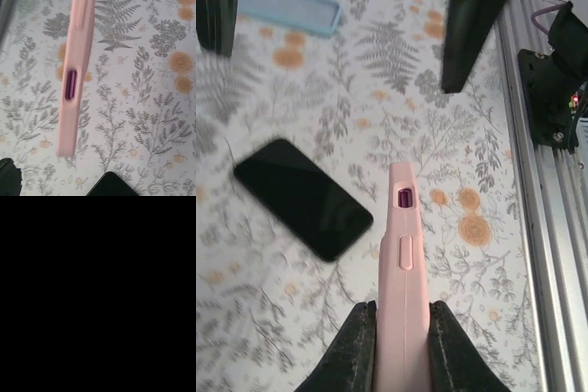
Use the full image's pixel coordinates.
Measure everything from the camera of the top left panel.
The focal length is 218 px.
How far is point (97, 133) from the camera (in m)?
0.334
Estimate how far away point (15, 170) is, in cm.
9.5
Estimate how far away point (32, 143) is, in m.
0.328
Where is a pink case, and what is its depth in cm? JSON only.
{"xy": [73, 64], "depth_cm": 12.0}
